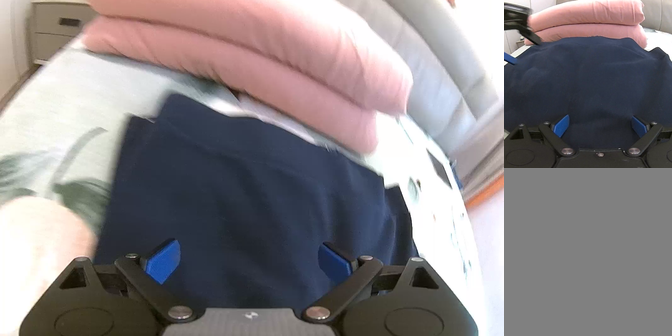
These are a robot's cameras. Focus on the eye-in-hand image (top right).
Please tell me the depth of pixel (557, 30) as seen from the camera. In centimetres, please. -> 49.9 cm
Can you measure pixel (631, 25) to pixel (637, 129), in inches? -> 18.3 in
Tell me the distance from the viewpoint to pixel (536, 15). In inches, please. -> 19.3 in
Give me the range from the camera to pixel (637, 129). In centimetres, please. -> 10.5 cm
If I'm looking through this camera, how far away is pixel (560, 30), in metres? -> 0.495 m
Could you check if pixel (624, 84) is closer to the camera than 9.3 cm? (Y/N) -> N
